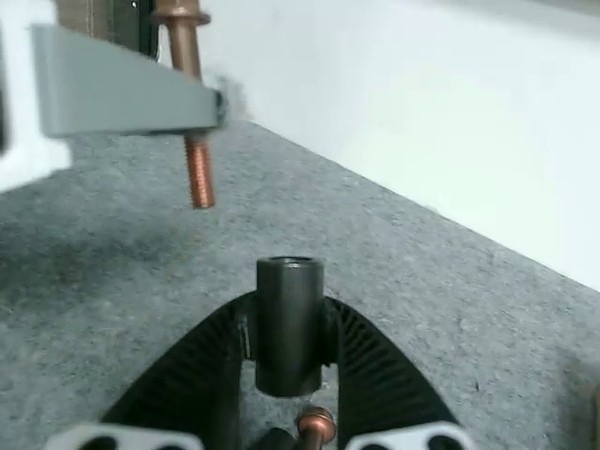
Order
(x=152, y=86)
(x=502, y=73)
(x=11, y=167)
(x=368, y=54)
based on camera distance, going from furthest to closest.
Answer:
(x=368, y=54) > (x=502, y=73) > (x=152, y=86) > (x=11, y=167)

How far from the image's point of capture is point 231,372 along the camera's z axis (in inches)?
3.79

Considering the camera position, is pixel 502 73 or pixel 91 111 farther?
pixel 502 73

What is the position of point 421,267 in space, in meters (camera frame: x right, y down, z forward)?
(0.101, 0.038, 0.385)

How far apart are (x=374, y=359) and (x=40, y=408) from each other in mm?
197

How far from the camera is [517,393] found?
0.283 metres

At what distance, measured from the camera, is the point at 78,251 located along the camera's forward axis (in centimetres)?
31.1

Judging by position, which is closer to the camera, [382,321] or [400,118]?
[382,321]

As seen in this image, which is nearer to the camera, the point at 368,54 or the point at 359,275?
the point at 359,275

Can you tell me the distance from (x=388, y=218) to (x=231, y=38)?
353 millimetres

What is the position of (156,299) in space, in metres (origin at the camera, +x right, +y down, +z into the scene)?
(-0.105, 0.050, 0.287)

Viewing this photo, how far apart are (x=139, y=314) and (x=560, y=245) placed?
1.286 ft

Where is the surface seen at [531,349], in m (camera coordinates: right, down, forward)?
(0.168, 0.094, 0.323)

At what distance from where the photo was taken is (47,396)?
21.7 centimetres

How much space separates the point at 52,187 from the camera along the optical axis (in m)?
0.373

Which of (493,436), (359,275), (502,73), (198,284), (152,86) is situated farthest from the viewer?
(502,73)

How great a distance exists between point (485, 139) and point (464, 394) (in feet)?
0.877

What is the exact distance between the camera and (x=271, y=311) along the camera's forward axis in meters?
0.113

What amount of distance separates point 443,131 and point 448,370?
26.7 cm

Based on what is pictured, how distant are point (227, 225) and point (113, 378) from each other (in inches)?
6.78

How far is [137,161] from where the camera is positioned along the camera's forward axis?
445 mm

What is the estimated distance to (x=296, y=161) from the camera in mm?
528

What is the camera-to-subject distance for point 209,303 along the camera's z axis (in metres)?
0.294
